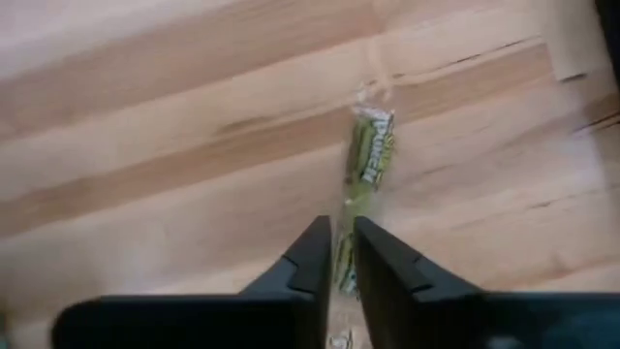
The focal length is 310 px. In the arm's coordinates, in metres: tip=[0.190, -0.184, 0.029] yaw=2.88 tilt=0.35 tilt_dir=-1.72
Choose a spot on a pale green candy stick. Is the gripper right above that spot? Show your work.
Pale green candy stick: at (368, 159)
Going straight down, the gripper lands at: (341, 210)
Error right in the image ≈ 0.013 m
Error up in the image ≈ 0.026 m
Image right, in the arm's axes = (cos(yaw), sin(yaw)) = (cos(2.88), sin(2.88)) = (-0.966, 0.259)
Image up, in the arm's axes = (-sin(yaw), cos(yaw)) = (-0.259, -0.966)
Move = error right × image right + error up × image up = 0.013 × (-0.966, 0.259) + 0.026 × (-0.259, -0.966) = (-0.019, -0.022) m
Target = tip + move = (0.190, -0.184) + (-0.019, -0.022) = (0.171, -0.206) m
Distance to move = √((-0.019)² + (-0.022)²) = 0.029 m
Lined up (within 0.02 m)? 0.029 ≥ 0.02, so no
